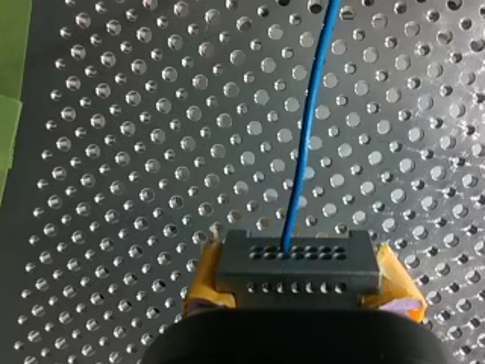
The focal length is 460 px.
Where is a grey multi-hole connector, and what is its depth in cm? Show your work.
Position in the image: (319, 276)
Endpoints: (217, 269), (378, 269)
Apparent span = 378 - 217 = 161 px
Physical span ≈ 4.1 cm
Distance from the camera = focal length × physical span / apparent span = 460 × 4.1 / 161 = 11.7 cm
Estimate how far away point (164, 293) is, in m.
0.313
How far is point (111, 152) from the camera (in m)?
0.300
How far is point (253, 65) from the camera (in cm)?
28.6
